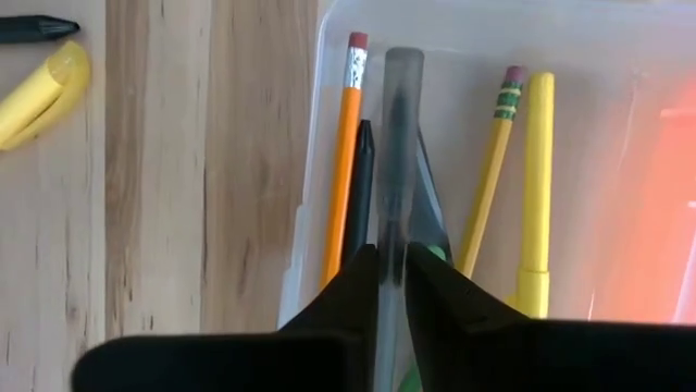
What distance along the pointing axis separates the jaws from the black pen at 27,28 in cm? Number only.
5.7
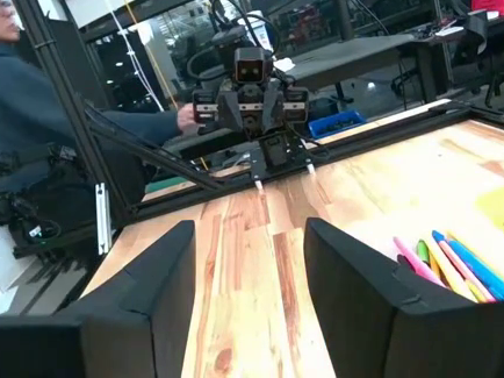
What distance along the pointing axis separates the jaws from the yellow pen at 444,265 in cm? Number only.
20.1
